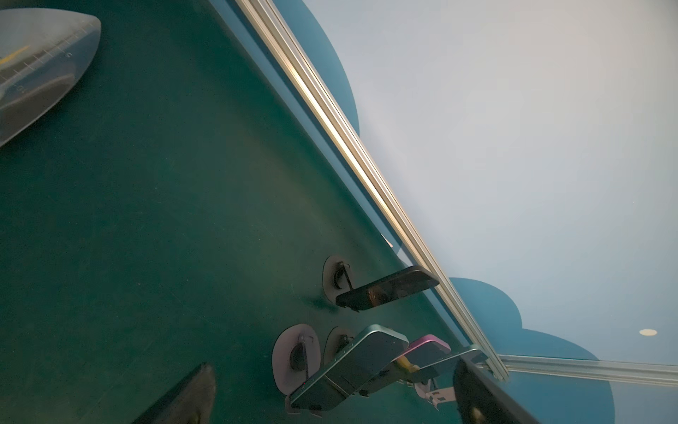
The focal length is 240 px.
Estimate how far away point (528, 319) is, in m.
0.604
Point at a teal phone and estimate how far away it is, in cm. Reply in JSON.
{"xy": [378, 345], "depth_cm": 24.6}
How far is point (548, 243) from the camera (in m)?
0.448
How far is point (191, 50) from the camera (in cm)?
31.8
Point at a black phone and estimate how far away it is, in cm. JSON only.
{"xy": [413, 278], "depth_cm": 31.5}
